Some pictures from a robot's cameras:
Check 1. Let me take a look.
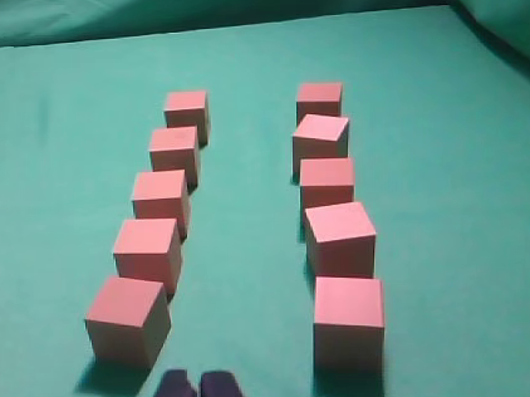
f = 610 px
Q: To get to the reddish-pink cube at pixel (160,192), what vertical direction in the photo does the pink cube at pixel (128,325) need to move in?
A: Up
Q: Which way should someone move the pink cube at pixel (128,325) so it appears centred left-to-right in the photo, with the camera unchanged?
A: Right
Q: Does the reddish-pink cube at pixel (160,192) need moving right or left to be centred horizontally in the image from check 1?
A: Right
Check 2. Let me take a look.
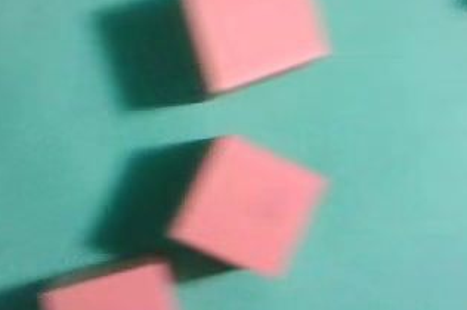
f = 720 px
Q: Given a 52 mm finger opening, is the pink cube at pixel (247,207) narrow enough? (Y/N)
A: Y
